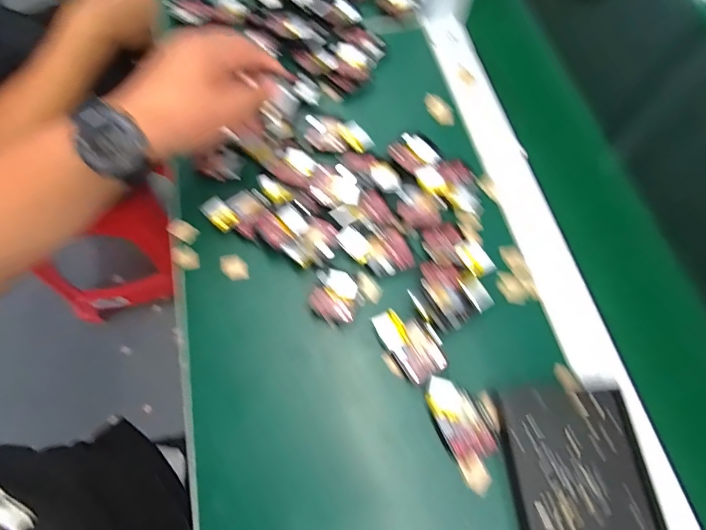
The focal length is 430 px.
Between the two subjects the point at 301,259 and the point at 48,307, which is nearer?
the point at 301,259

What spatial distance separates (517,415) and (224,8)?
520 mm

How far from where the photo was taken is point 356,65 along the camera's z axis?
459 millimetres

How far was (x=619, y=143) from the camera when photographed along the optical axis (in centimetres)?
83.5

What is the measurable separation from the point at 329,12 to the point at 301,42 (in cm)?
5.2

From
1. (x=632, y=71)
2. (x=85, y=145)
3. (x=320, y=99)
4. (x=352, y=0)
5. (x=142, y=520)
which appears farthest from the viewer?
(x=632, y=71)

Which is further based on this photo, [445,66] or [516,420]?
[445,66]

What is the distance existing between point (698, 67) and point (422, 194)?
617 millimetres

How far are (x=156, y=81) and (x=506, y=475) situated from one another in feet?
1.231

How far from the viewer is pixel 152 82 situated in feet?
1.019

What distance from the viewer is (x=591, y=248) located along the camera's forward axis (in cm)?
83.4

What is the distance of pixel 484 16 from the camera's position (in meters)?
0.716

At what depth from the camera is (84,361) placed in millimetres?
1055

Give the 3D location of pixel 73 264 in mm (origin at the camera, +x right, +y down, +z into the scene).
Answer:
(-697, -1, 1076)

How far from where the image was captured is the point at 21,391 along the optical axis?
100.0 cm

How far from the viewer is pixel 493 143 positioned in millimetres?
430

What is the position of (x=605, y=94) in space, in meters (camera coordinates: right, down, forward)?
(0.452, -0.305, 0.773)

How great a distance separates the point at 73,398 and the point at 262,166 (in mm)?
954

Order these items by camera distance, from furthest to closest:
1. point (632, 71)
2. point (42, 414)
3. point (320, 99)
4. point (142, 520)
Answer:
point (42, 414) > point (632, 71) > point (320, 99) > point (142, 520)

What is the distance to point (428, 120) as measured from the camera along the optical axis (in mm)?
448

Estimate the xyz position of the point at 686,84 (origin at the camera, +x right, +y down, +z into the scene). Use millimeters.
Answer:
(552, -298, 715)

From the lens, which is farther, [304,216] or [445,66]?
[445,66]

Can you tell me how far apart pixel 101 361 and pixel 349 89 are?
964 millimetres
